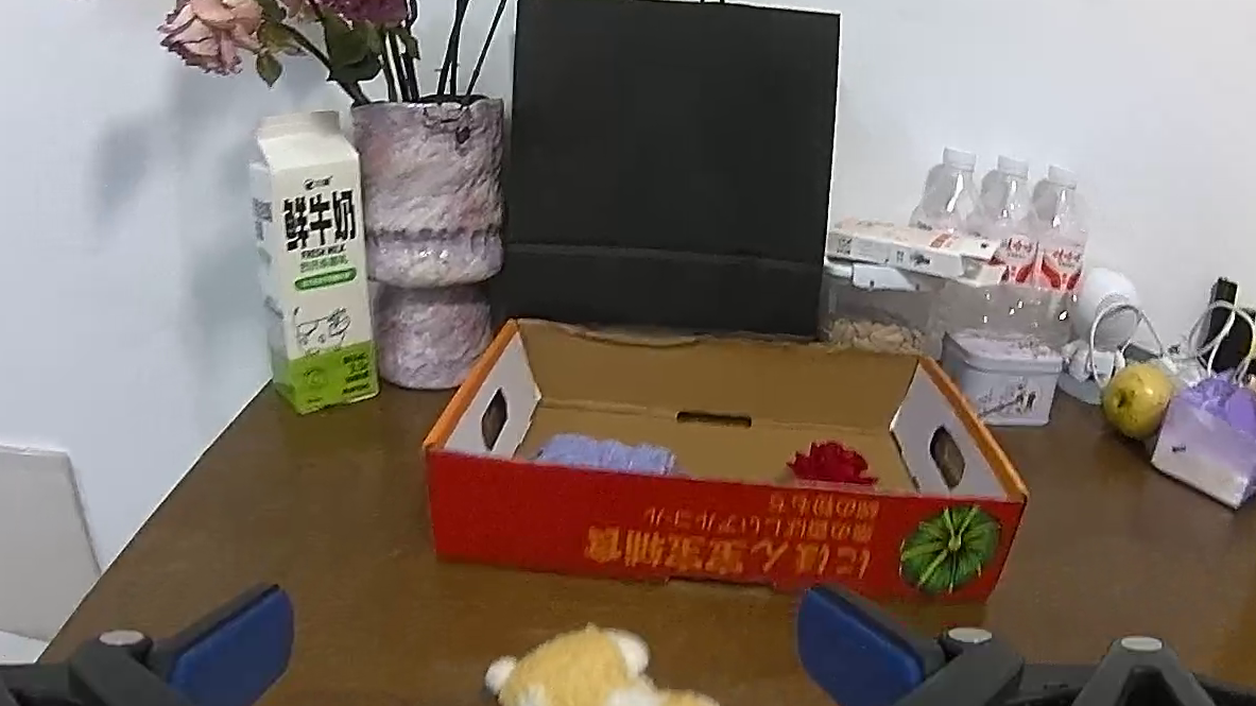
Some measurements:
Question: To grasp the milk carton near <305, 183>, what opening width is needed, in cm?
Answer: 8.1 cm.

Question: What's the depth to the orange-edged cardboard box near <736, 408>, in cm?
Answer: 60.8 cm.

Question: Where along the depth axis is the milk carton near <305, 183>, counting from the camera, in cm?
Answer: 55.6 cm.

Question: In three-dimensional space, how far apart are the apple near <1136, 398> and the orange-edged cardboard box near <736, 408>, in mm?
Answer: 378 mm.

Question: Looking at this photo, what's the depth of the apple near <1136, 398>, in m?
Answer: 0.559 m.

